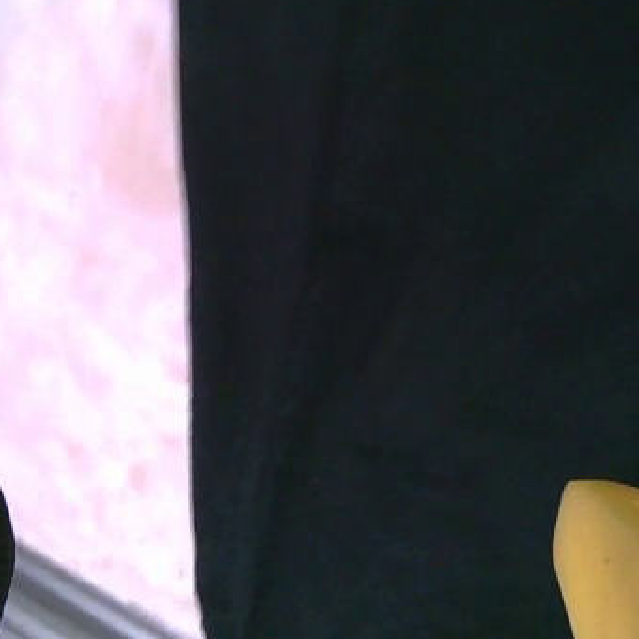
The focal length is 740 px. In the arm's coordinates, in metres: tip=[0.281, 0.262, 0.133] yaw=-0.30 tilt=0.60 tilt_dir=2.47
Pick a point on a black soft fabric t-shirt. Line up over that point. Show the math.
Black soft fabric t-shirt: pixel (530, 44)
Spot straight below the gripper: (525, 280)
Error right in the picture: about -0.002 m
Error up in the picture: about 0.059 m
Picture right, in the arm's axes = (cos(yaw), sin(yaw)) = (cos(-0.30), sin(-0.30)) = (0.955, -0.296)
Picture up, in the arm's axes = (-sin(yaw), cos(yaw)) = (0.296, 0.955)
Move = error right * picture right + error up * picture up = -0.002 * (0.955, -0.296) + 0.059 * (0.296, 0.955) = (0.016, 0.057) m
New position = tip + move = (0.281, 0.262) + (0.016, 0.057) = (0.297, 0.319) m
Length of the move = sqrt(0.016^2 + 0.057^2) = 0.059 m
Already lined up (within 0.02 m)? 0.059 >= 0.02, so no
